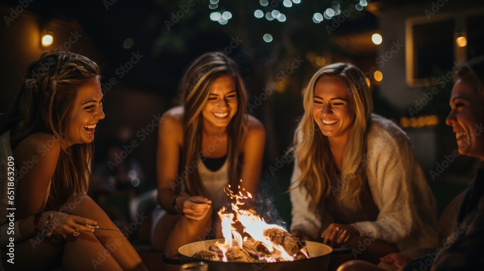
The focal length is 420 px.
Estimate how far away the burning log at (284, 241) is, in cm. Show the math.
Endpoints: (266, 229), (298, 253)
Real span ≈ 25.3 cm
Apparent span = √((298 − 266)² + (253 − 229)²) = 40 px
Depth = focal length × real span ÷ apparent span = 420 × 25.3 ÷ 40 = 265.6 cm
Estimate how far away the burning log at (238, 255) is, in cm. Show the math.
Endpoints: (225, 256), (254, 258)
Real span ≈ 17.5 cm
Apparent span = √((254 − 225)² + (258 − 256)²) = 29 px
Depth = focal length × real span ÷ apparent span = 420 × 17.5 ÷ 29 = 253.4 cm
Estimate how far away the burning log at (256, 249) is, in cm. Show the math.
Endpoints: (247, 237), (266, 256)
Real span ≈ 17.0 cm
Apparent span = √((266 − 247)² + (256 − 237)²) = 27 px
Depth = focal length × real span ÷ apparent span = 420 × 17.0 ÷ 27 = 264.4 cm
